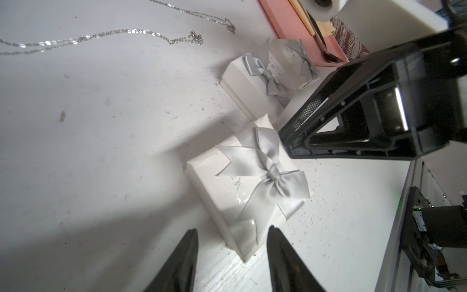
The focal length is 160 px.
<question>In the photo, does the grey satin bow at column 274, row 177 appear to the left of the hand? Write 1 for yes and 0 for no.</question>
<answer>0</answer>
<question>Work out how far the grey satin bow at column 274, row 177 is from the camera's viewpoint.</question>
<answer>11.8 cm</answer>
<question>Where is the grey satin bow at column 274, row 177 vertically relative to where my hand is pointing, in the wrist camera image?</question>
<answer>1.4 cm up</answer>
